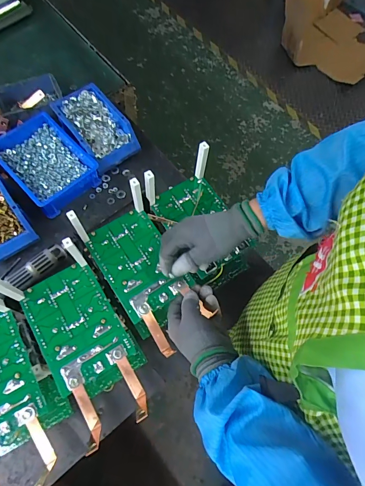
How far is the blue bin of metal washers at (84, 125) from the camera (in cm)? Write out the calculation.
Opposite edges: (72, 92), (124, 160)
Real size: about 19.0 cm
Size in the image = sqrt((124 - 72)^2 + (160 - 92)^2) = 86 px
Focal length: about 320 px
Distance from the camera = focal length * real size / size in the image = 320 * 19.0 / 86 = 70.7 cm
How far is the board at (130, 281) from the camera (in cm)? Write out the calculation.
Opposite edges: (134, 178), (167, 357)
Real size: about 26.8 cm
Size in the image = sqrt((167 - 134)^2 + (357 - 178)^2) = 182 px
Distance from the camera = focal length * real size / size in the image = 320 * 26.8 / 182 = 47.1 cm
